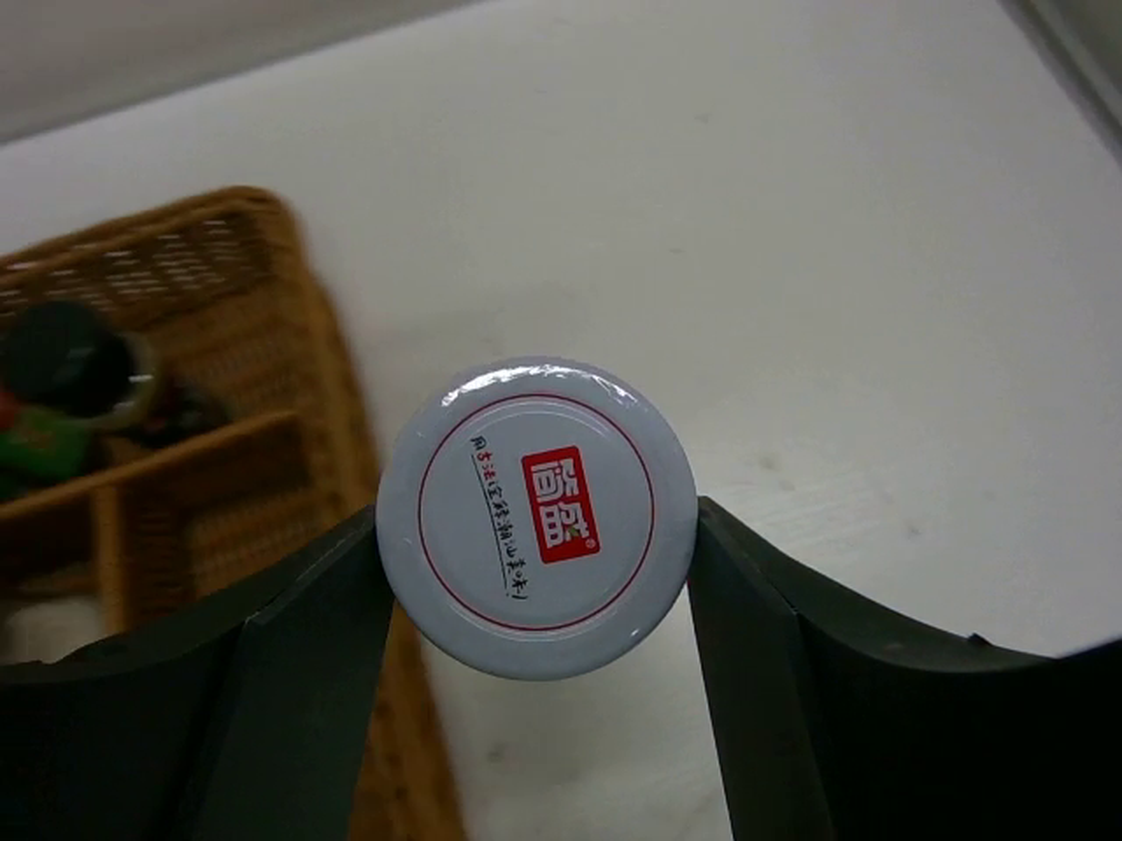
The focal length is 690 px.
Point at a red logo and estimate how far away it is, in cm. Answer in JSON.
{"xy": [567, 533], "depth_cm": 12.6}
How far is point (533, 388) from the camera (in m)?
0.130
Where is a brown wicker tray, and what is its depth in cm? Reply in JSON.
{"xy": [204, 272], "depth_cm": 34.9}
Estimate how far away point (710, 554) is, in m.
0.120
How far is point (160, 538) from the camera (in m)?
0.300
